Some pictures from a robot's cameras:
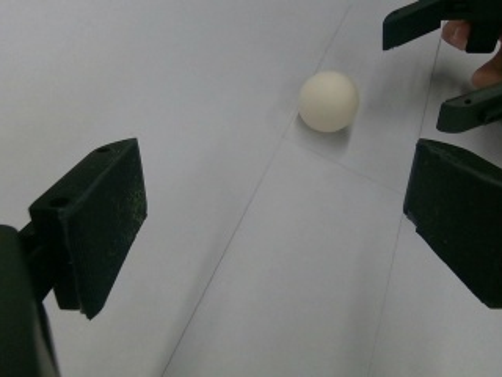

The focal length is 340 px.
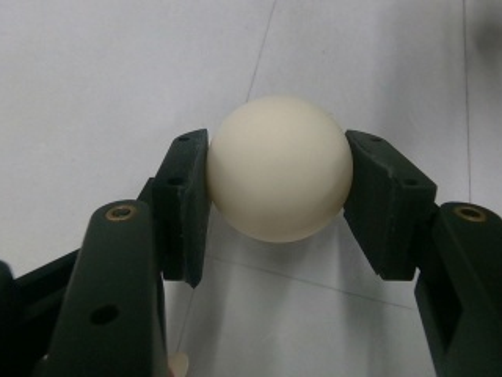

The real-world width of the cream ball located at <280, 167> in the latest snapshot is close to 33mm.
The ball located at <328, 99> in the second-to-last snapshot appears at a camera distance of 213mm.
